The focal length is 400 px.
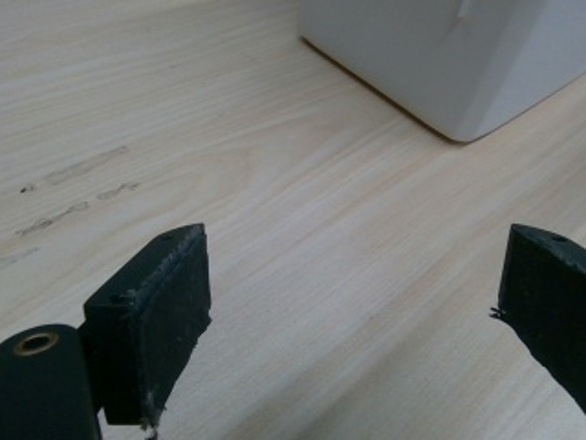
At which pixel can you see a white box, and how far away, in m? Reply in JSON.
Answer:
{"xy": [471, 55], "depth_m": 0.184}

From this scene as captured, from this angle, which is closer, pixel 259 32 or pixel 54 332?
pixel 54 332

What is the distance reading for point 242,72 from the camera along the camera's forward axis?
25.8cm

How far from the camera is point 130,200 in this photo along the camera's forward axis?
0.616 feet

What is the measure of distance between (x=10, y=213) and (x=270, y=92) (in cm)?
14.8

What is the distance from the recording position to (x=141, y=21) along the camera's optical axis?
11.49 inches

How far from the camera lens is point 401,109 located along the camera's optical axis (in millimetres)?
243

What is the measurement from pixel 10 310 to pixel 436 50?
0.219 metres

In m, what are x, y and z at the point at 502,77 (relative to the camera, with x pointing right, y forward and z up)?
(0.101, 0.183, 0.068)

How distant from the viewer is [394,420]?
13.3 centimetres

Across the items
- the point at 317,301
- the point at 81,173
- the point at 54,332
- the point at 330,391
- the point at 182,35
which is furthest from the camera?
the point at 182,35

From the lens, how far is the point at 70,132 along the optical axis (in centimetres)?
21.4

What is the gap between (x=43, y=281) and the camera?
160 millimetres

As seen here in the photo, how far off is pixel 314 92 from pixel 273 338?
16.0 centimetres

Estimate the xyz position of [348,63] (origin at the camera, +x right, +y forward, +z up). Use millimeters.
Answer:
(36, 255, 101)

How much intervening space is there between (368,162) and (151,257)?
15.3cm

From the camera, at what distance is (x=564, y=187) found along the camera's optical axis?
20.9 cm

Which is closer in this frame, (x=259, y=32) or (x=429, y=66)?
(x=429, y=66)
